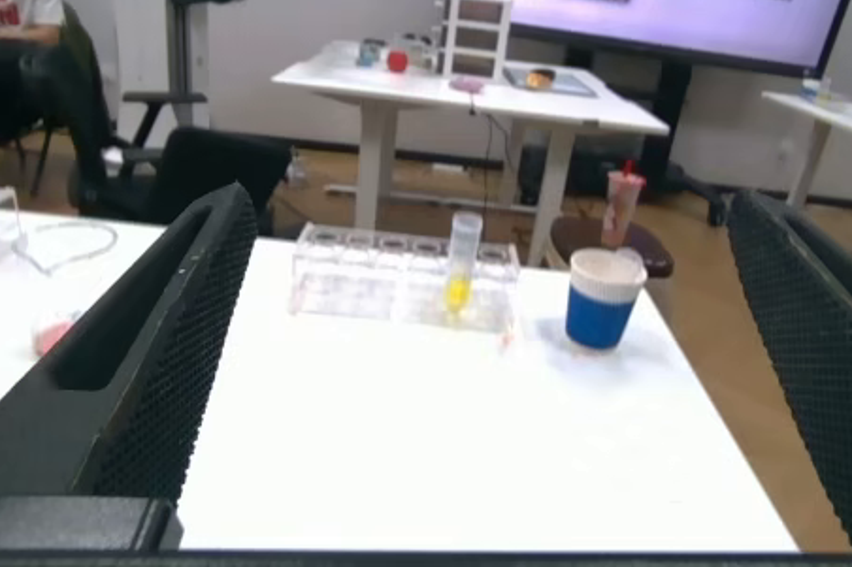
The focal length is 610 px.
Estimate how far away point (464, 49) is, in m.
2.135
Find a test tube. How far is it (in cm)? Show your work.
Location: (470, 221)
Edge pixels: (455, 312), (469, 213)
Size in the image = √((469 − 455)² + (312 − 213)²) = 100 px
Physical size ≈ 10.8 cm
Distance from the camera = focal length × physical size / size in the image = 610 × 10.8 / 100 = 65.9 cm
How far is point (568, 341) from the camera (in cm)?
66.2
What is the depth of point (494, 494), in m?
0.458
